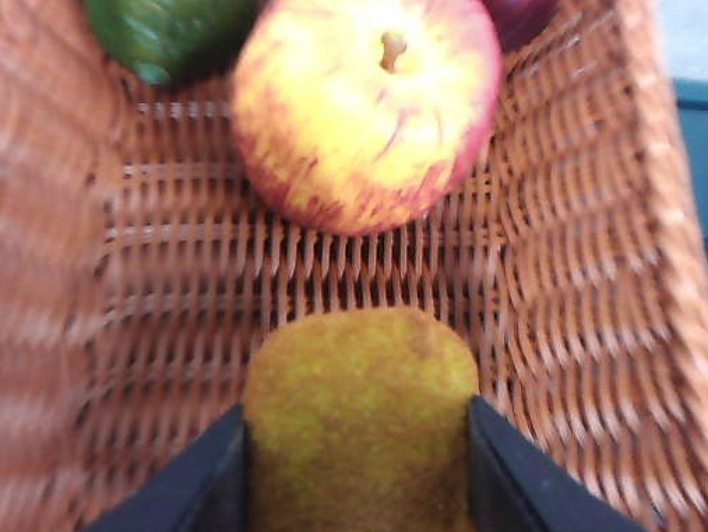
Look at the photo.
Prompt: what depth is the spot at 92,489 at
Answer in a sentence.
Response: From the viewpoint of this photo, the spot at 92,489 is 17.3 cm away.

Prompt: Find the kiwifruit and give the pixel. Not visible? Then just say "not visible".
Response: 360,457

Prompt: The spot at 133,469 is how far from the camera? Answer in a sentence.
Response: The distance between the lens and the spot at 133,469 is 17.6 cm.

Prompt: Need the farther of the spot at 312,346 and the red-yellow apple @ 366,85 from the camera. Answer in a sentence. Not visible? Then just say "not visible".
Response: Comparing the red-yellow apple @ 366,85 and the spot at 312,346, the more distant object is the red-yellow apple @ 366,85.

